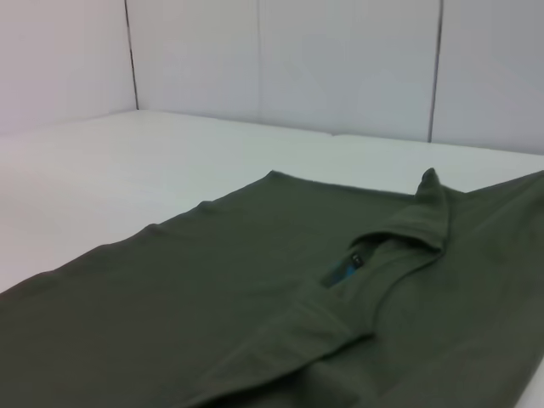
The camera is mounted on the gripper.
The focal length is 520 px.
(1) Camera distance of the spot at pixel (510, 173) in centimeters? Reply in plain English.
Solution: About 75.6 centimeters.
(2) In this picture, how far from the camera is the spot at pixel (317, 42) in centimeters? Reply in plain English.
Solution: It's 103.1 centimeters away.
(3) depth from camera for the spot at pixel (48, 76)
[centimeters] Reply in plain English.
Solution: 114.5 centimeters or so.
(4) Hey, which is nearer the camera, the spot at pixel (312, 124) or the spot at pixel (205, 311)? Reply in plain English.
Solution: That would be the spot at pixel (205, 311).
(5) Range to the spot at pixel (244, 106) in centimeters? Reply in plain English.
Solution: Depth: 118.4 centimeters.
